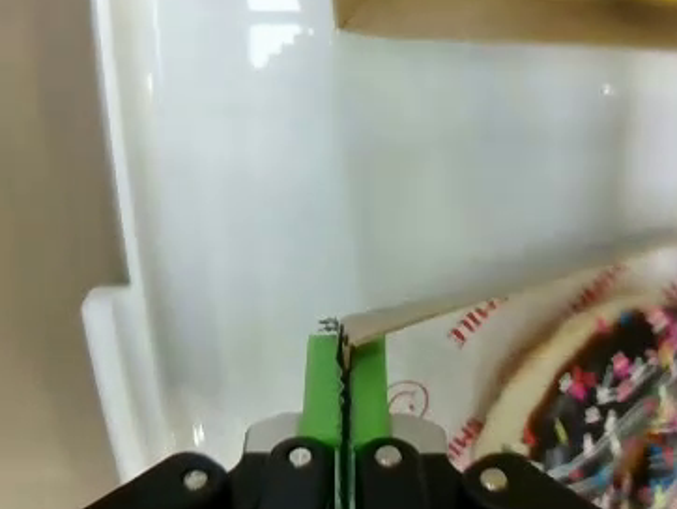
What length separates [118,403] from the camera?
212mm

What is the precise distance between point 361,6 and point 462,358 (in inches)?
4.31

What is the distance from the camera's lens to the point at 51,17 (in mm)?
181

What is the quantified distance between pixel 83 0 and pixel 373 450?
151 mm

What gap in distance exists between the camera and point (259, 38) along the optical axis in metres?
0.180

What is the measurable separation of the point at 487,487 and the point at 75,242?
161 mm

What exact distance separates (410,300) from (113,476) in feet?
0.464

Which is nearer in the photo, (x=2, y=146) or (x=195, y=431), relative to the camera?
(x=2, y=146)

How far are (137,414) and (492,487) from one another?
0.489 ft

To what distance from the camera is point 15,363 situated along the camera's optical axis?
0.232 meters

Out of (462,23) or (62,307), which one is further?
(62,307)

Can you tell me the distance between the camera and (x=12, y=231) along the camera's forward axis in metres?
0.210

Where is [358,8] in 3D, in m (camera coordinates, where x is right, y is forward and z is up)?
(0.005, 0.170, 0.064)

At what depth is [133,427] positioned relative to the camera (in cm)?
21.9

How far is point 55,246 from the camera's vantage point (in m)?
0.212

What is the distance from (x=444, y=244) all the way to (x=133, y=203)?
0.314ft

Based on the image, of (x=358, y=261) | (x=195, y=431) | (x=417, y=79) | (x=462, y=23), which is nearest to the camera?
(x=462, y=23)

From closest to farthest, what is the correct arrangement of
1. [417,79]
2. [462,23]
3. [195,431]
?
1. [462,23]
2. [417,79]
3. [195,431]

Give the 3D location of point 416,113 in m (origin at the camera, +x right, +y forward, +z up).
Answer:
(0.022, 0.191, 0.040)

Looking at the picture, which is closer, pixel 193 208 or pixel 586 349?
pixel 586 349

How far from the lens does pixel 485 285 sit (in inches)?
8.50

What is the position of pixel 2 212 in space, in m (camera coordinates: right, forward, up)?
(-0.111, 0.207, 0.012)

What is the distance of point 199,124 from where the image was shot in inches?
7.47
